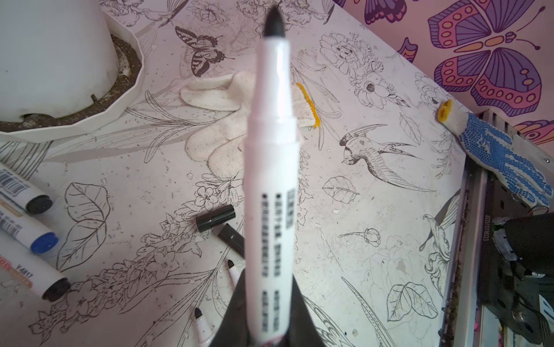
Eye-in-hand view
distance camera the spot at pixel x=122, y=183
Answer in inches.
6.8 in.
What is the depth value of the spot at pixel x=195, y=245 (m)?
0.170 m.
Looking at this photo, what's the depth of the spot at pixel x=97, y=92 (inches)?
7.4 in.
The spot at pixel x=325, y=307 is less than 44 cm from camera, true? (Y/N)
Y.
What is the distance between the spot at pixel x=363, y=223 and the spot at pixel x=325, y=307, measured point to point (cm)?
9.5 cm.
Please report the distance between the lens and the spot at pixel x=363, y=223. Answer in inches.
8.9 in.
